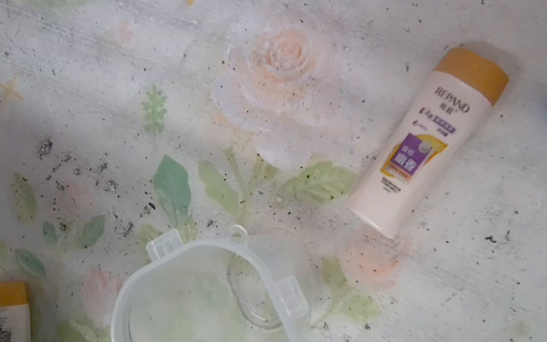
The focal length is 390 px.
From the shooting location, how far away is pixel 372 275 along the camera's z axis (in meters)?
0.276

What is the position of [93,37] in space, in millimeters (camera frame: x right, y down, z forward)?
(-148, -100, 331)

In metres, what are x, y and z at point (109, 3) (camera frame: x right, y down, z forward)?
(-0.133, -0.124, 0.330)

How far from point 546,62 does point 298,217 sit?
19.0cm

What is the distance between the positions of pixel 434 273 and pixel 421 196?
52 millimetres

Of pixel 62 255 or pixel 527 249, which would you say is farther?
pixel 62 255

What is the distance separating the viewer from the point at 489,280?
0.261 m

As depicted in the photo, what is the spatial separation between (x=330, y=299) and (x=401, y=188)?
92 mm

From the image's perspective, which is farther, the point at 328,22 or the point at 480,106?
the point at 328,22

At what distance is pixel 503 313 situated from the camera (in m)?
0.258

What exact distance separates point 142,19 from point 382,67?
7.50 inches

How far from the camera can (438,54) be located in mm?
278

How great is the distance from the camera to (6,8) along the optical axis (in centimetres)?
34.9

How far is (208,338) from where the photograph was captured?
11.66 inches

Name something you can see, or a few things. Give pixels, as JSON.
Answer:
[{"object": "empty clear cup", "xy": [207, 337]}]

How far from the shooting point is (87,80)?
1.083 feet

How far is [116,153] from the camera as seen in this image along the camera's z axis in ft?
1.054

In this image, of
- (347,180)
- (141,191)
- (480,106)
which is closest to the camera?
(480,106)
